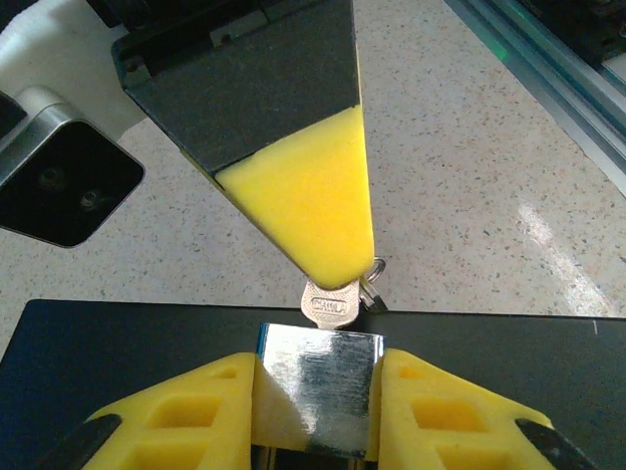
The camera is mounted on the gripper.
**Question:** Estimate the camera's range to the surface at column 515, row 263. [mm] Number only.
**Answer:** 276

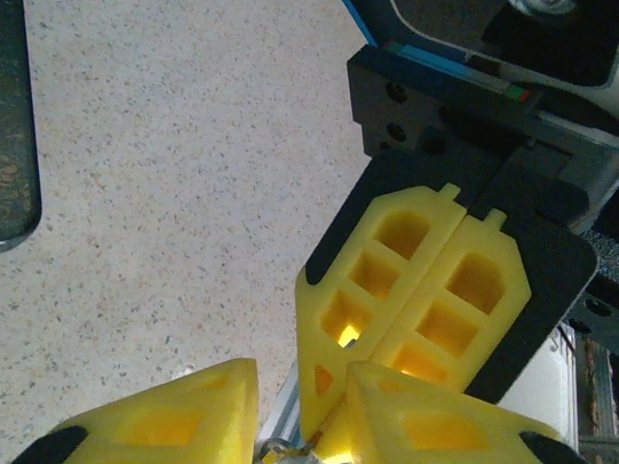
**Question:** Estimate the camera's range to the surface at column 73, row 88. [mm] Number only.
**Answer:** 272

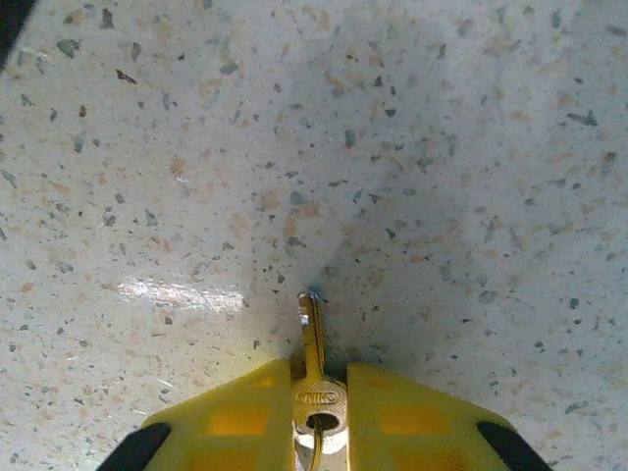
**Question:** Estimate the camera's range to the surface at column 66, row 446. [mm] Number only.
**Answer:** 112

